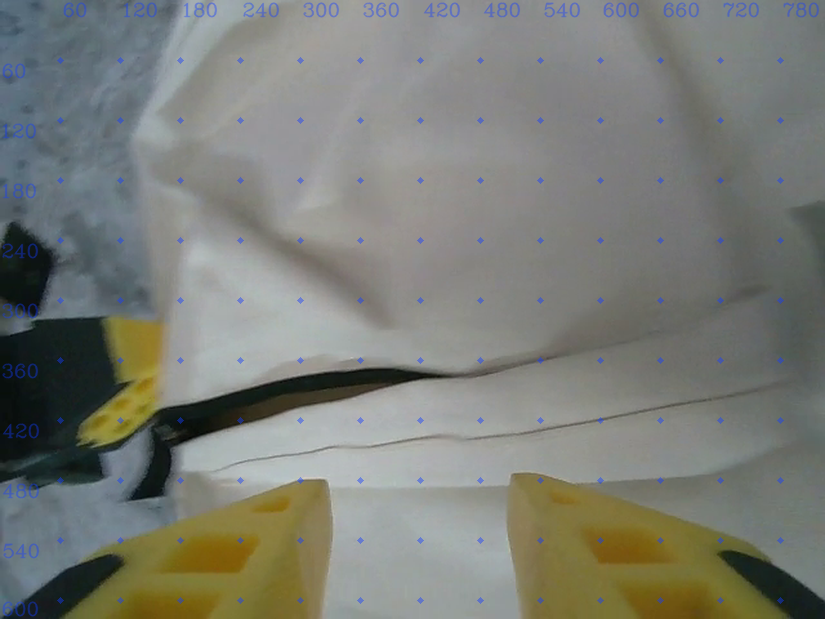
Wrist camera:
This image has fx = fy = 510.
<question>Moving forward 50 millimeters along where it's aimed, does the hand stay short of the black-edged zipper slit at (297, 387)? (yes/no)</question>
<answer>yes</answer>
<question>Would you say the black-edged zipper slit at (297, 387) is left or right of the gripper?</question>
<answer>For the black-edged zipper slit at (297, 387), it's left.</answer>
